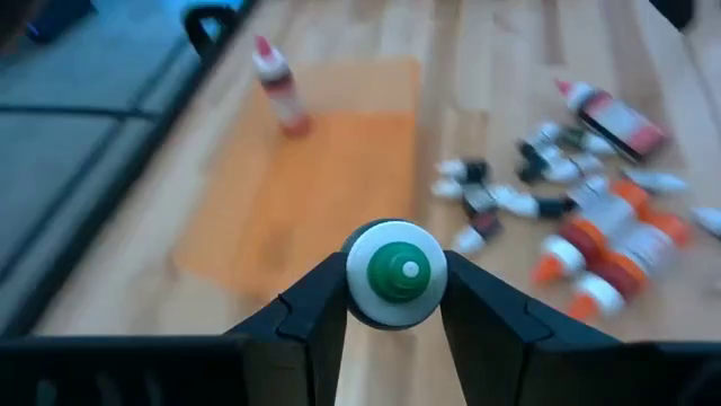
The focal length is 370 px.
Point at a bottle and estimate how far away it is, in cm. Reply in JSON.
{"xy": [268, 60], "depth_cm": 36.6}
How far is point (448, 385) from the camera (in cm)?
26.5
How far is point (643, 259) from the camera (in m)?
0.260
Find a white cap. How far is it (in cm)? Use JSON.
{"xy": [469, 241], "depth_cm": 31.0}
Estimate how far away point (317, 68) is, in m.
0.512
